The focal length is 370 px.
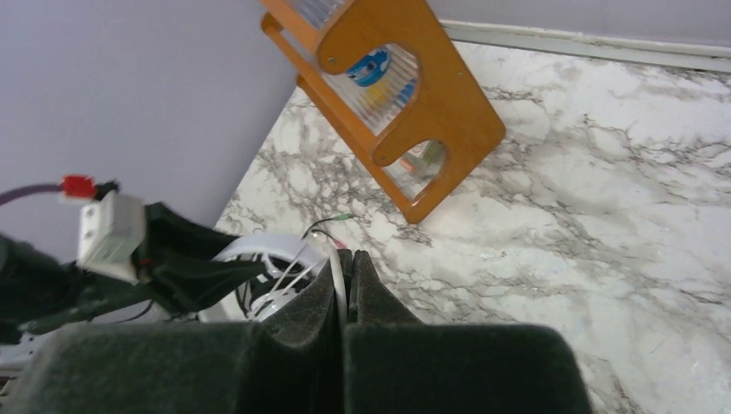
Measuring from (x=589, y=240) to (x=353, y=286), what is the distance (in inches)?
16.33

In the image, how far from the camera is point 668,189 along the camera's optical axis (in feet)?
1.303

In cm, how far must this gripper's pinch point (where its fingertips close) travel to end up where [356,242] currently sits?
48.3

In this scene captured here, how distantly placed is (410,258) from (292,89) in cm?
61.2

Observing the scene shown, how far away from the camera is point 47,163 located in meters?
0.702

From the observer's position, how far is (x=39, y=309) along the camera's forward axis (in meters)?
0.301

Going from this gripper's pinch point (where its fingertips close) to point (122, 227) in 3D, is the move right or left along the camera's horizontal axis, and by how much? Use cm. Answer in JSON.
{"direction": "left", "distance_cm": 17.1}

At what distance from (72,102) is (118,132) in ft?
0.292

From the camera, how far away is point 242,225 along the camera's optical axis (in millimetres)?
848

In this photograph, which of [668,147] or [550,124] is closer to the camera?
[668,147]

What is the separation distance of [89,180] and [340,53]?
22.8cm

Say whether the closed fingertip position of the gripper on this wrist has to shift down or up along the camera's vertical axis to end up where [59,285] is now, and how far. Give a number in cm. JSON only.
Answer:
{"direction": "down", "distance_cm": 4.4}

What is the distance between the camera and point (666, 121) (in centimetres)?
41.9

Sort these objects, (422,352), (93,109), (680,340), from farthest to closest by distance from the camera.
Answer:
(93,109), (680,340), (422,352)

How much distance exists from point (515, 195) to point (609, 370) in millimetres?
223

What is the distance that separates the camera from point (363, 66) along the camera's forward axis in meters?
0.474

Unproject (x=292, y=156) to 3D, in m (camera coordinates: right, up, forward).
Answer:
(-0.164, 0.115, 0.821)

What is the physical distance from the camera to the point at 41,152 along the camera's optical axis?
2.260ft

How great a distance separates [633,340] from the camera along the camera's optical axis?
1.222 feet

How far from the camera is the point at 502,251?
1.578ft

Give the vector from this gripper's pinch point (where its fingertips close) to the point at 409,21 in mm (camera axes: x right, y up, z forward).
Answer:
(45, 193, 197)

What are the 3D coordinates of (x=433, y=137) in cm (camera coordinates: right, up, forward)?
(8.1, 8.9, 46.3)

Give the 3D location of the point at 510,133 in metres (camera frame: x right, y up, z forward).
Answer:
(0.203, 0.108, 0.529)

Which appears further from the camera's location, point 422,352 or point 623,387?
point 623,387

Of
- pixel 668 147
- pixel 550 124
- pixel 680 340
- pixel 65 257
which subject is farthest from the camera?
pixel 65 257

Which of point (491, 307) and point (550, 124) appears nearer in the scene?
point (491, 307)

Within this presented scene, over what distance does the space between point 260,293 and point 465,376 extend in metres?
0.589
